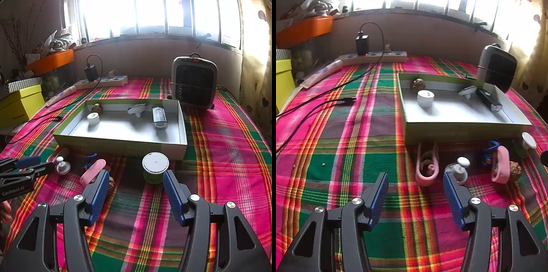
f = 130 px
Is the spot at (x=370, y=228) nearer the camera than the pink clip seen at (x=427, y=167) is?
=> Yes.
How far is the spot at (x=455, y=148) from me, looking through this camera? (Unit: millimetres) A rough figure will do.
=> 166 millimetres.
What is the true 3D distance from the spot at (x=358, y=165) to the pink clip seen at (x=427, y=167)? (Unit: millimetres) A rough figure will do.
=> 75 millimetres.
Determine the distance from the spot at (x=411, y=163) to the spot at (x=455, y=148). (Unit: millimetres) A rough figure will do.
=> 63 millimetres.
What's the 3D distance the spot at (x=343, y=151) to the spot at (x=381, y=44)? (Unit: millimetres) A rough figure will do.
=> 525 millimetres.
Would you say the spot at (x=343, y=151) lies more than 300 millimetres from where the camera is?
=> No.
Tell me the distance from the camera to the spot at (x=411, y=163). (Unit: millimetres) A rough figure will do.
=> 146 millimetres.
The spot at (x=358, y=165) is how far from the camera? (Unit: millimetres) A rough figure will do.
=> 138 millimetres.
